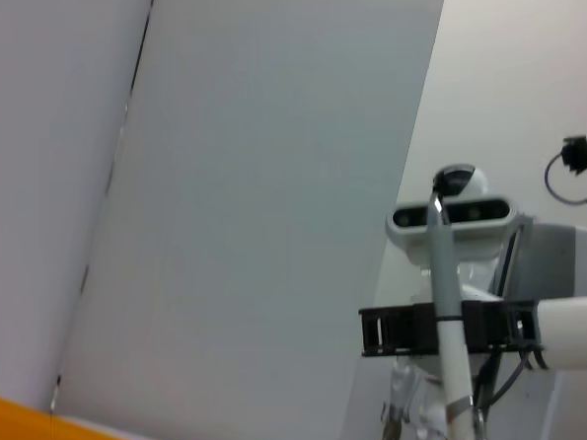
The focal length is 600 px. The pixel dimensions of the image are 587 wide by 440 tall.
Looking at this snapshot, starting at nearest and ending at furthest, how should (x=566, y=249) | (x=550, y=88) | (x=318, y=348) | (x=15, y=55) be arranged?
1. (x=15, y=55)
2. (x=318, y=348)
3. (x=566, y=249)
4. (x=550, y=88)

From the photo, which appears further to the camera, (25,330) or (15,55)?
(25,330)

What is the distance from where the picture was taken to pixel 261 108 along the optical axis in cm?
83.5

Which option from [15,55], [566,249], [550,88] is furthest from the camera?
[550,88]

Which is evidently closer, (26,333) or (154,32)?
(26,333)

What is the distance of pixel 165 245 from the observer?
0.841 m

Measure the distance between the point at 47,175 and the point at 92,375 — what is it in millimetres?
311

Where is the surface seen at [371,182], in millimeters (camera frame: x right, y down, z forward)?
(106, -52, 814)

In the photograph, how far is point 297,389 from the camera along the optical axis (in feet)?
2.664

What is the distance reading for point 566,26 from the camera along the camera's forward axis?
8.397 ft

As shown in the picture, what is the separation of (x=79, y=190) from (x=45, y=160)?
10.9 centimetres

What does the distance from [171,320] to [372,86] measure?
1.390 feet

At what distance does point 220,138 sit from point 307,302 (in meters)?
0.258

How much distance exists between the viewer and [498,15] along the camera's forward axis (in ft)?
8.523

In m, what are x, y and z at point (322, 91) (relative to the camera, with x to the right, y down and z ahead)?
(0.039, -0.177, 0.826)

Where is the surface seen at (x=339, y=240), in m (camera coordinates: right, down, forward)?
(0.063, 0.028, 0.815)

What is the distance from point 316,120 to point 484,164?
75.83 inches

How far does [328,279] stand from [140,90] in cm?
37.6

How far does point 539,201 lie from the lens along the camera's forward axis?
2552 mm

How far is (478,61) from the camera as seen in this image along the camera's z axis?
8.532ft

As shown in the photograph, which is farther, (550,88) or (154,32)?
(550,88)

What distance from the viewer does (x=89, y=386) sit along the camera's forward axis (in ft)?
2.747

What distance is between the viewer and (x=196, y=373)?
2.708 ft
